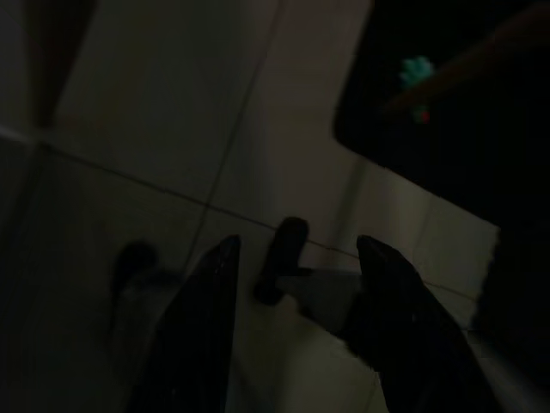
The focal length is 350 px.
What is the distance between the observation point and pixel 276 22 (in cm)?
63.1

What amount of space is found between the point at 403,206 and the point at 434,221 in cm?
12.0

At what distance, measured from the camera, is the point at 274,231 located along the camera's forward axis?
670mm

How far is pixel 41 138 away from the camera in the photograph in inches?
19.49

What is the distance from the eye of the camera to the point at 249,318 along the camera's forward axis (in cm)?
66.3

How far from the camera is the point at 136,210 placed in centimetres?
56.6

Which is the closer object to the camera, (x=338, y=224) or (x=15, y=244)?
(x=15, y=244)

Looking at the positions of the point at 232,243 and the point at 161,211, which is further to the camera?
the point at 161,211

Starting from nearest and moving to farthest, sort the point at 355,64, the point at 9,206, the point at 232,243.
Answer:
the point at 232,243, the point at 9,206, the point at 355,64

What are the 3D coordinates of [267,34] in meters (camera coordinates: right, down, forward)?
(-0.014, -0.315, 0.628)

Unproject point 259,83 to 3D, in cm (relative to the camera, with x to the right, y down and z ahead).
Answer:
(-2.8, -22.7, 63.1)

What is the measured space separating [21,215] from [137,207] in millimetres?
159

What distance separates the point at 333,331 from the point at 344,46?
55.1 cm

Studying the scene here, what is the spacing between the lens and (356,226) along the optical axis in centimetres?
75.4

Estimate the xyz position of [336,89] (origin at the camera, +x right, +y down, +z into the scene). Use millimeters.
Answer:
(123, -236, 694)

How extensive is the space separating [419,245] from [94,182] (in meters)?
0.728

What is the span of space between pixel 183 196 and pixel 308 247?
27.2 centimetres

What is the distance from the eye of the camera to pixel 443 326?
0.073 metres

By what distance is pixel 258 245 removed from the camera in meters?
0.658

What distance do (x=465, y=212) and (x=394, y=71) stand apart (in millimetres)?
438

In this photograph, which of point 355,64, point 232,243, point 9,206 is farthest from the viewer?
point 355,64

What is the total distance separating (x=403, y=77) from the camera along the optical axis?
2.460ft

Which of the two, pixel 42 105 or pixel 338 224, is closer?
pixel 42 105
